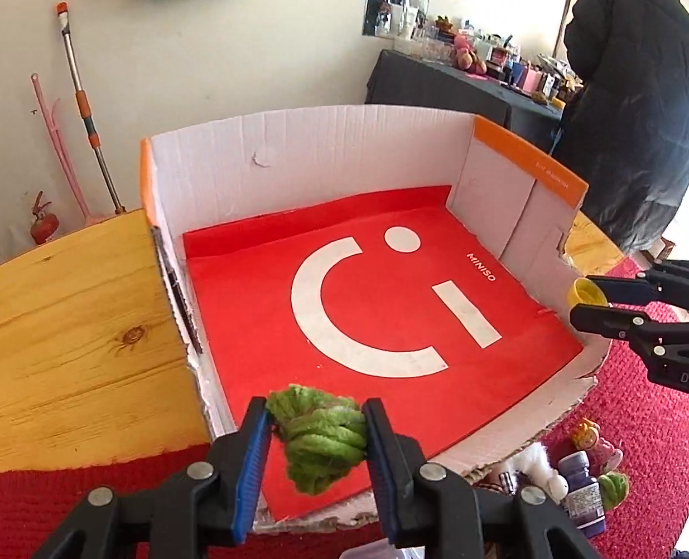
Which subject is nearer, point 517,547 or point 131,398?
point 517,547

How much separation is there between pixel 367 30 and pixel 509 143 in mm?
1065

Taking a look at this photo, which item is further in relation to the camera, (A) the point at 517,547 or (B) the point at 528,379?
(B) the point at 528,379

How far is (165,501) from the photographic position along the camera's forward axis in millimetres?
55

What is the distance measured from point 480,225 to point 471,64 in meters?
1.025

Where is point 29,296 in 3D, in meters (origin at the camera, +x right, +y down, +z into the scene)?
(-0.269, 0.005, 0.200)

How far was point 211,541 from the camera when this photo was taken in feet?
0.178

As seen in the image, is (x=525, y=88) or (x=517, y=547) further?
(x=525, y=88)

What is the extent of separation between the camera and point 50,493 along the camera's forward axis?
10.9cm

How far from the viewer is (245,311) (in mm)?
217

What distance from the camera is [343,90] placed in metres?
1.171

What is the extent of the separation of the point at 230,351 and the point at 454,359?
0.143 meters

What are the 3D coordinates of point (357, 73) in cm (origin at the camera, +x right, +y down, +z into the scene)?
(6.6, -78.3, 112.8)

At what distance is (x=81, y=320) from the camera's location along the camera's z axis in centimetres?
19.1

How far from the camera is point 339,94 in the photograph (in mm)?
1180

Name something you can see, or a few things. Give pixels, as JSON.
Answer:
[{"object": "box", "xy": [360, 158]}]

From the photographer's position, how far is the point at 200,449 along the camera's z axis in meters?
0.151

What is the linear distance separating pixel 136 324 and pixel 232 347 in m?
0.072
